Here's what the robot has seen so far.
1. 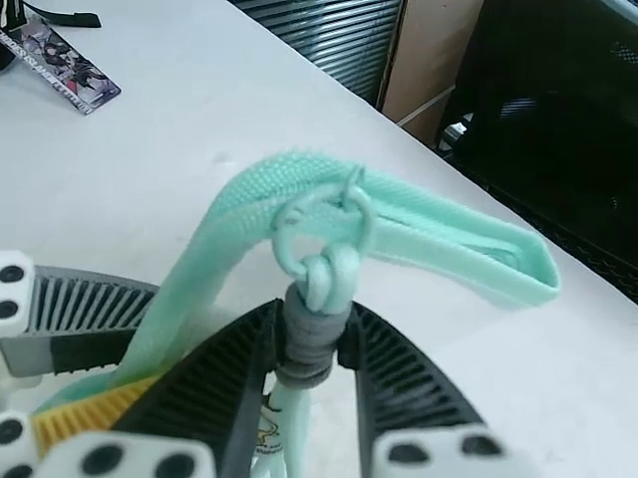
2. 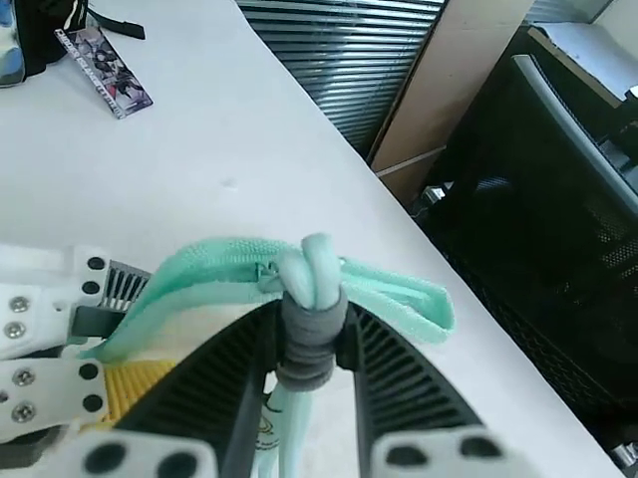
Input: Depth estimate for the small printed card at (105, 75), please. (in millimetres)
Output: The depth is 468 millimeters.
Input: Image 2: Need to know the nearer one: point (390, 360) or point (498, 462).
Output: Point (498, 462), it seems.
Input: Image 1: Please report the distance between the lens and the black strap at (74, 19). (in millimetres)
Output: That's 495 millimeters.
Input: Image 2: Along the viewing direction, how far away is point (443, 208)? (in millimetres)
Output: About 746 millimeters from the camera.
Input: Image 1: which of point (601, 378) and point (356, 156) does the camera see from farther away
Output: Farther: point (356, 156)
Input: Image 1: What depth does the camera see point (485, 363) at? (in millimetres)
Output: Its depth is about 347 millimeters.
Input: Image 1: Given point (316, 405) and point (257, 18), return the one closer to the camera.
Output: Point (316, 405) is closest.
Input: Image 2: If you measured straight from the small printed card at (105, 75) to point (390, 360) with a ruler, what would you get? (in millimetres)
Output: I get 482 millimeters.
